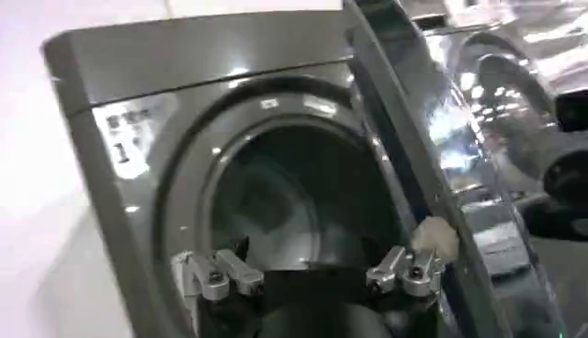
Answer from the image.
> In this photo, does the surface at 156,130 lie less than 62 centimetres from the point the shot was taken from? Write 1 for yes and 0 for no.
1
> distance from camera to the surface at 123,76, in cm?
Roughly 45.8 centimetres.
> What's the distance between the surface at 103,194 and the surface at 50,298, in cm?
Roughly 71.4 centimetres.
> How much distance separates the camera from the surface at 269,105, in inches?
Roughly 22.8 inches.
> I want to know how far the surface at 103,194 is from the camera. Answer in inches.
Roughly 17.4 inches.
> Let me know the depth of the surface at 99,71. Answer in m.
Roughly 0.446 metres.
